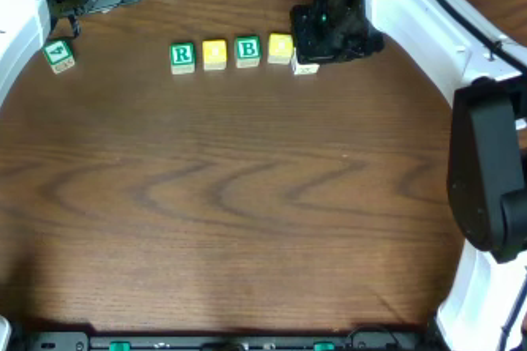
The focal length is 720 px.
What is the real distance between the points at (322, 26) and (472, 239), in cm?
33.1
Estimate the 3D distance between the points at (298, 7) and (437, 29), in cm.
28.8
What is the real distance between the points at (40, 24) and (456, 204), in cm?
33.9
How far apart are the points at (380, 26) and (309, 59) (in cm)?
18.2
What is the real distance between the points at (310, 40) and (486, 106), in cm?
35.6
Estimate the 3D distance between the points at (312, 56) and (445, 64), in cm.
27.8
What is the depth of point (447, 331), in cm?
67.9
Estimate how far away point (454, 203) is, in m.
0.548
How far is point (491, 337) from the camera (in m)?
0.634
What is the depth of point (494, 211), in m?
0.494
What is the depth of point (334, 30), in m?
0.786
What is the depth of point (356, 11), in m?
0.684
